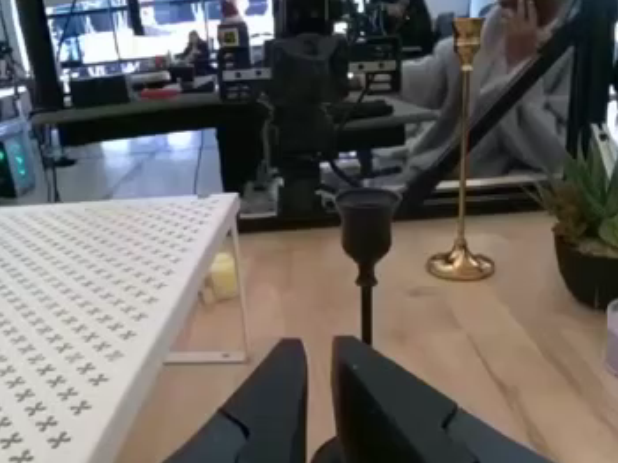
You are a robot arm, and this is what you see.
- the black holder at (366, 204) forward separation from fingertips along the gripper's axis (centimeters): 16
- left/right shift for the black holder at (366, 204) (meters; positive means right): 0.04
